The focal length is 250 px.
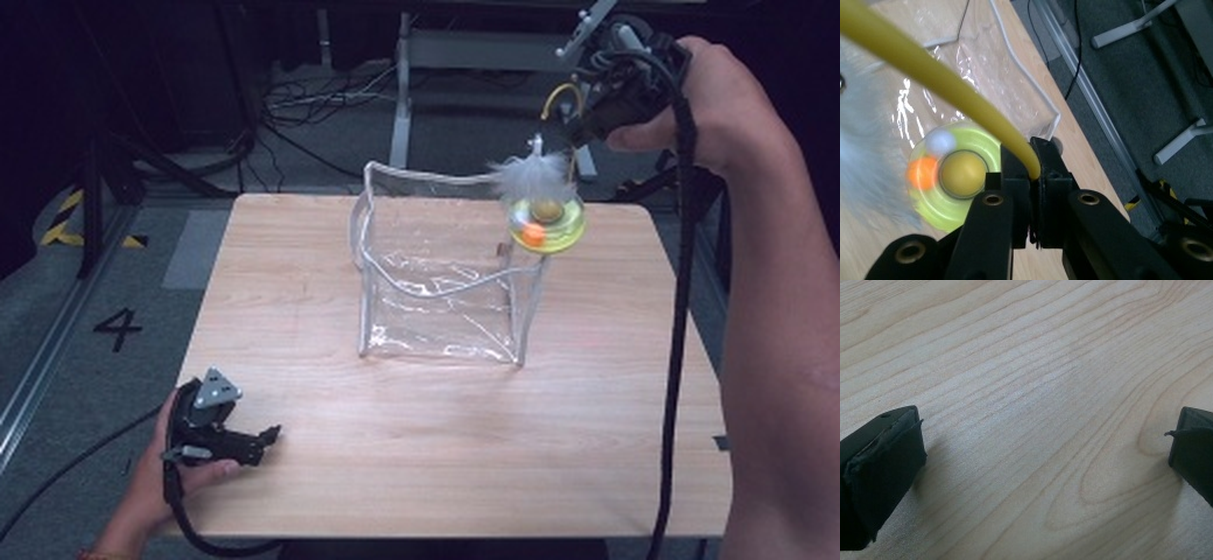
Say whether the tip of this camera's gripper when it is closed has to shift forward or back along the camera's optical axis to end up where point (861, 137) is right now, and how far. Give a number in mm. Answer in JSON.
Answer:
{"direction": "forward", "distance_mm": 278}

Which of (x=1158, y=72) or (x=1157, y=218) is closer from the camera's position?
(x=1157, y=218)

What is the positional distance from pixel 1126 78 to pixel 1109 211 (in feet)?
5.615

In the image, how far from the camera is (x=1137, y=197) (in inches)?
60.59

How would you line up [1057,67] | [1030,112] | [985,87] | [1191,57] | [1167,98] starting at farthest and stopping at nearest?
[1191,57] → [1167,98] → [1057,67] → [1030,112] → [985,87]

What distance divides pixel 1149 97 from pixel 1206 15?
49.6cm

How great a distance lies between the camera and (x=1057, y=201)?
0.082 metres

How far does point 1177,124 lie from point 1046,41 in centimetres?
103.5

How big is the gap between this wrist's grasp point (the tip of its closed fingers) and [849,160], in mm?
388

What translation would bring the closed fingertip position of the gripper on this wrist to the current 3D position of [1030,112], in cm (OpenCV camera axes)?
(0.8, -6.3, 41.7)

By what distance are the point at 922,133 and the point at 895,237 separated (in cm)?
17.6

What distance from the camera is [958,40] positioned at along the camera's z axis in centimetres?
48.3

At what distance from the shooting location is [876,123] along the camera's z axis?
403mm

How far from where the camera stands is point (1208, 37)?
145.6cm

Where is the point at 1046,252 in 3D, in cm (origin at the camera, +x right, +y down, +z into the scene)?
(3.9, 22.1, 50.3)

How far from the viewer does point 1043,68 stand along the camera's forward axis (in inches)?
22.01

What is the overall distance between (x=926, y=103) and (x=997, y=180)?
0.396m

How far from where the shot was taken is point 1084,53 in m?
1.520

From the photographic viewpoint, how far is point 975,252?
2.09 inches

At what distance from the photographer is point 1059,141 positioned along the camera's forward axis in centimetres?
55.2

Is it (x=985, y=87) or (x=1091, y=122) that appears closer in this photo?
(x=985, y=87)

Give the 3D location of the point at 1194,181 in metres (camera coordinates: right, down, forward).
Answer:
(1.095, 0.271, 1.747)

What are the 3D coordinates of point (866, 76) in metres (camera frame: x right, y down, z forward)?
(-0.272, -0.108, 0.406)

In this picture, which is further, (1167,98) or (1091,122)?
(1167,98)

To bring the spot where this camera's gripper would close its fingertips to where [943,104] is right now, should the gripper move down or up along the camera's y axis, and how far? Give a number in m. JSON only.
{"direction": "up", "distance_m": 0.072}

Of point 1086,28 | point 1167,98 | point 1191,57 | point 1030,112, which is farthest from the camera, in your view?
point 1191,57

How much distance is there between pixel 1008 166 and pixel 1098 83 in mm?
1542
